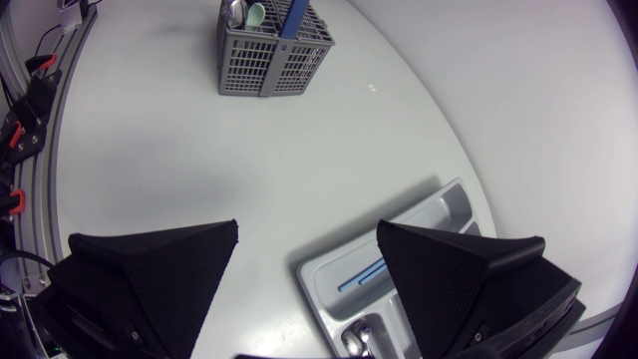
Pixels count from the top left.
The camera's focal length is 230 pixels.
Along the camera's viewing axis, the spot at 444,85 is 0.57 m out.
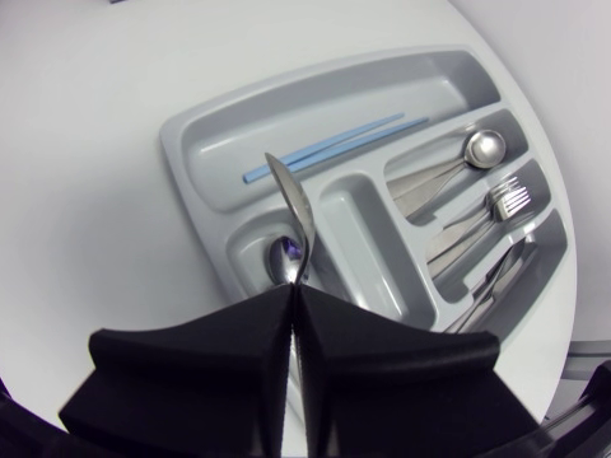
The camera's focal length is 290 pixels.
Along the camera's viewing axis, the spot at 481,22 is 0.39 m out.
